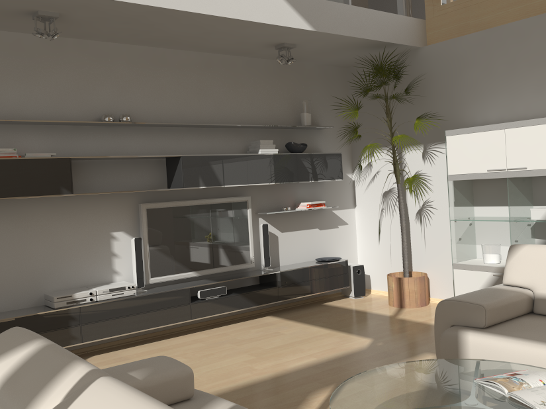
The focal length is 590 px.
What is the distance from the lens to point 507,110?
5464mm

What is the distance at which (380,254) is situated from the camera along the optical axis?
269 inches

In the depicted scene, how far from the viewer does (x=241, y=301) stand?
569cm

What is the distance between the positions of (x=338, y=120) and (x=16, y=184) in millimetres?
3806

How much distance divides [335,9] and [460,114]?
164 cm

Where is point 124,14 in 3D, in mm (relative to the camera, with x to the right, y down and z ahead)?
(-1132, -1446, 4414)

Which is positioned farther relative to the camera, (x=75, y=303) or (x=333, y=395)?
(x=75, y=303)

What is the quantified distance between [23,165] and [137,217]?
1190 mm

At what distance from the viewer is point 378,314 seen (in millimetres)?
5869

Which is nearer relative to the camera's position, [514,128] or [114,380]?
[114,380]

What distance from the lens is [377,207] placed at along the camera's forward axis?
6.81 metres

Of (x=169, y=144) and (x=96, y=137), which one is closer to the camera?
(x=96, y=137)

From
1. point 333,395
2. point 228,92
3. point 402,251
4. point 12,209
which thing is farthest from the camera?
point 402,251

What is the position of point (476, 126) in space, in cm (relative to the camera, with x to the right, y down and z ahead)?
(198, -77, 574)

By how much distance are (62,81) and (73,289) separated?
5.78ft

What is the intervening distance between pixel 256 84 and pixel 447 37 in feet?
6.67

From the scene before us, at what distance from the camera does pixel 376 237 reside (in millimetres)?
6858

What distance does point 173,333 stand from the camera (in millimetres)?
5530

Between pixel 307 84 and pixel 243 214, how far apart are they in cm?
175

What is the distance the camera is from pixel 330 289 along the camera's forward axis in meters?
6.42

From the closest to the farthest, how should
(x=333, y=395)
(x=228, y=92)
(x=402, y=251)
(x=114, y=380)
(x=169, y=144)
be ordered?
1. (x=114, y=380)
2. (x=333, y=395)
3. (x=169, y=144)
4. (x=228, y=92)
5. (x=402, y=251)

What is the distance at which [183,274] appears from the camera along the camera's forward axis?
18.2ft

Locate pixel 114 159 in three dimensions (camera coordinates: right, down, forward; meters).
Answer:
(-1.40, -0.40, 5.15)
